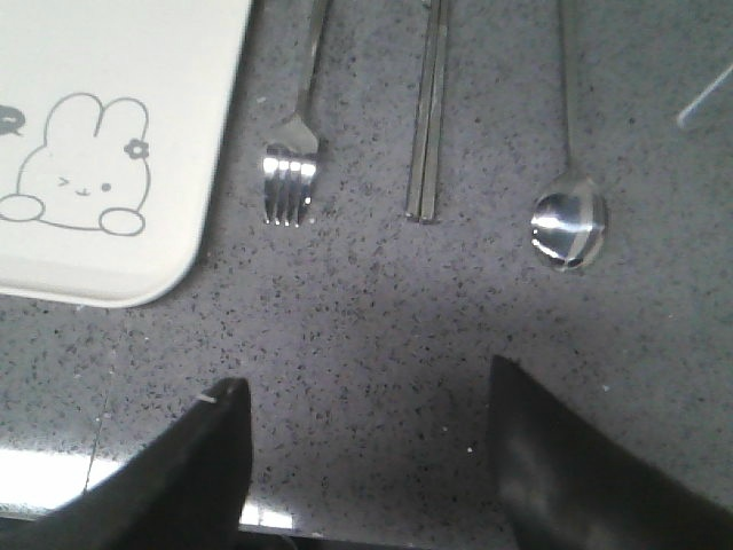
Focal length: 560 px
Question: The white plate near 118,85 left of the gripper?
[A] Yes [B] No
Answer: [A]

Question: The silver utensil handle near 304,94 left of the gripper?
[A] No [B] Yes
Answer: [B]

Question: Project the fingertip-to-silver utensil handle near 304,94 vector onto the approach axis: how long is it?
[A] 35.5 inches [B] 21.5 inches [C] 13.0 inches [D] 7.9 inches
Answer: [D]

Question: how far forward along the gripper's axis is the white plate near 118,85 relative to the finger tips
[A] 5.1 inches [B] 7.8 inches
Answer: [B]

